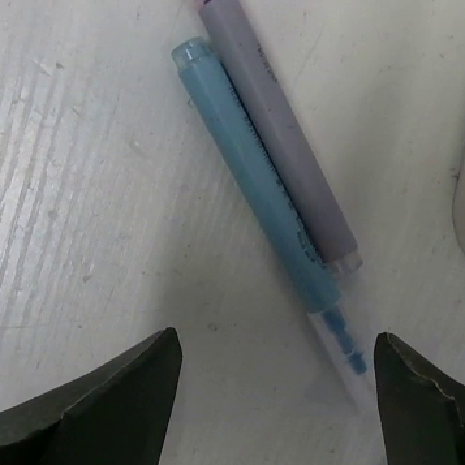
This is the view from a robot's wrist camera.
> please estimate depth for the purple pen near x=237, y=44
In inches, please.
5.2in
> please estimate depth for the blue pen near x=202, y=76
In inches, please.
5.1in
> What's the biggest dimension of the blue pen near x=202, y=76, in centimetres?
12.1cm
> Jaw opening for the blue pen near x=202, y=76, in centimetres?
1.1cm
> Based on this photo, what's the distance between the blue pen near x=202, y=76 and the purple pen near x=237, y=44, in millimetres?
13mm
